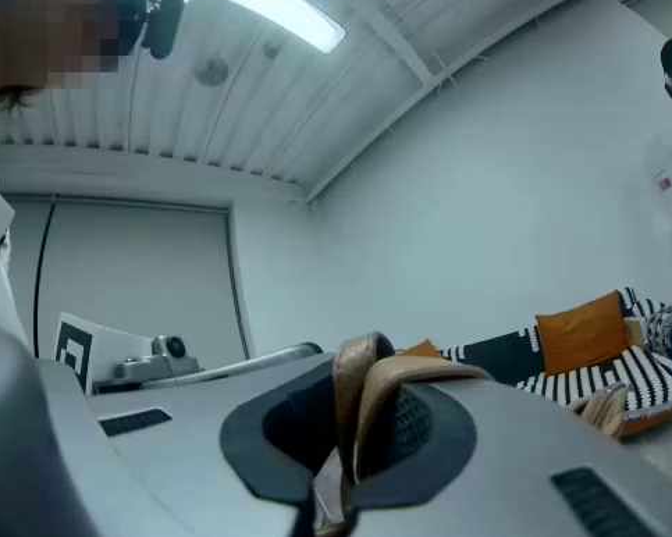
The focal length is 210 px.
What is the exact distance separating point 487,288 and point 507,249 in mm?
323

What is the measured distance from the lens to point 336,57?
117.1 cm

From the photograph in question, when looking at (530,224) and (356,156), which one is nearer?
(530,224)

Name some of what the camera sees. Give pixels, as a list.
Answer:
- tan strap (372, 391)
- sofa (607, 367)

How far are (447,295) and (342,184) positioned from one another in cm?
168.1

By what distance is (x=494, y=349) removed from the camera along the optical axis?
4.118 feet

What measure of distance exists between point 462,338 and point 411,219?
111.4 centimetres

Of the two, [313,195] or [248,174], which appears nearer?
[248,174]

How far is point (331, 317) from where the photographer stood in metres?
2.35

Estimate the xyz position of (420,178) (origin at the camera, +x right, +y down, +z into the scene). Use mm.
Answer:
(757, -799, 1682)

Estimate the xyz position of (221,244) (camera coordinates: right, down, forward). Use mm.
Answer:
(-1187, -234, 2054)

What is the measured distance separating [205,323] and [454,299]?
7.035ft

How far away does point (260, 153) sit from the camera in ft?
6.47

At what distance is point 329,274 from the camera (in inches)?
100.28

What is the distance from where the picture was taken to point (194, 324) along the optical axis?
5.534 feet

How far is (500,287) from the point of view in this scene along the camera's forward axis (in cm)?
128.3

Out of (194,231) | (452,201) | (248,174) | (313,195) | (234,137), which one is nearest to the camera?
(452,201)

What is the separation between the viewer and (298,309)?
213.0 centimetres
